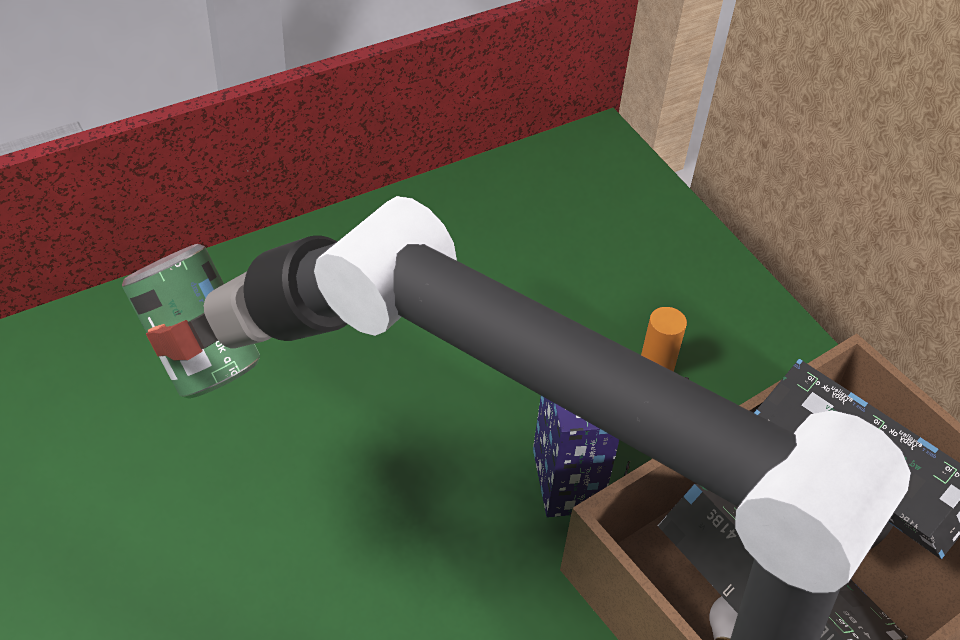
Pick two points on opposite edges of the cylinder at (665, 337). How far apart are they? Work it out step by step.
Physical size ~ 4.2 cm
Edges: (646, 332), (681, 342)
Size in the image = sqrt((681 - 646)**2 + (342 - 332)**2) = 36 px
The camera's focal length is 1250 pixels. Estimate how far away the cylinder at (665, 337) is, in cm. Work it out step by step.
Distance = focal length * physical size / size in the image = 1250 * 4.2 / 36 = 145.8 cm
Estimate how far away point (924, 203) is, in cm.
160.4
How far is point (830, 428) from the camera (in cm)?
66.3
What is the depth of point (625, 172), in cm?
170.1
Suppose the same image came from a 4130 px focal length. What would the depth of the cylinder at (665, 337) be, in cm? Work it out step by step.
Distance = focal length * physical size / size in the image = 4130 * 4.2 / 36 = 481.8 cm
